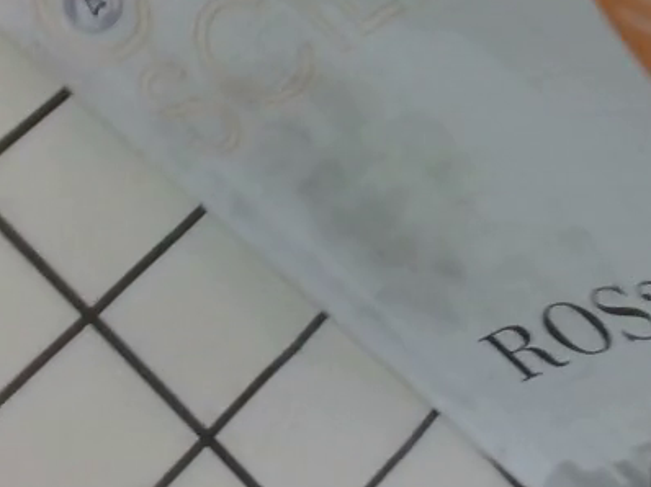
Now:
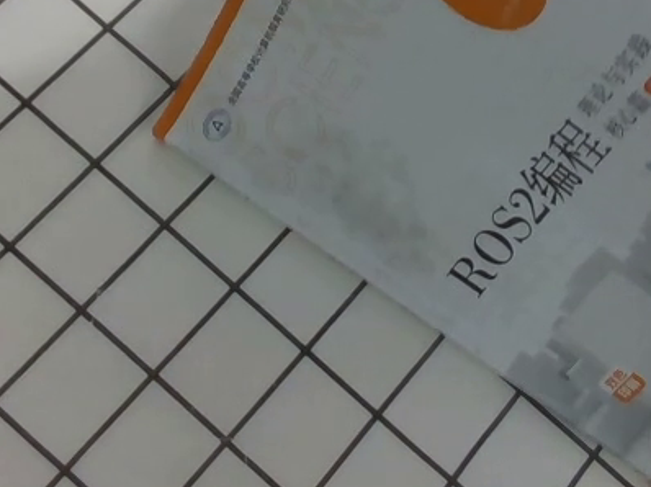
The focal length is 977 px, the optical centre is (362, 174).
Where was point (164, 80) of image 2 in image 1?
out of view
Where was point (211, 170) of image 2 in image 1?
[68, 84]
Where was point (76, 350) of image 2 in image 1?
out of view
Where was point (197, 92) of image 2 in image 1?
out of view
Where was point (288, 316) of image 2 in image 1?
[187, 369]
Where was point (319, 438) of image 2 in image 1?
out of view
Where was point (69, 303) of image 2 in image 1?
out of view
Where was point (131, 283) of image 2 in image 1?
out of view
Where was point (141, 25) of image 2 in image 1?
out of view
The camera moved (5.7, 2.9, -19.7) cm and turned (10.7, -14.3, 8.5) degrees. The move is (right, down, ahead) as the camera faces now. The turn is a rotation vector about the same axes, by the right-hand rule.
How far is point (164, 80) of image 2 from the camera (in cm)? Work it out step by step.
Match in image 1: out of view, so can't triangulate
Depth ~ 43.5 cm
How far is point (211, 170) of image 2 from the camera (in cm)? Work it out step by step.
Match in image 1: (68, 84)
Lens distortion: small
Without the rotation = (68, 84) rotated by (-10.7, 14.3, -8.5) degrees = (323, 292)
Parallax in y = 292 - 170 = 122 px
Pixels from centre = 292 - 174 = 118 px
Depth = (focal length * move down - pixels from centre * move ahead) / parallax = (977 * 2.9 - 118 * (-19.7)) / 122 = (2833.3 - (-2324.6)) / 122 = 5157.9 / 122 = 42.3 cm
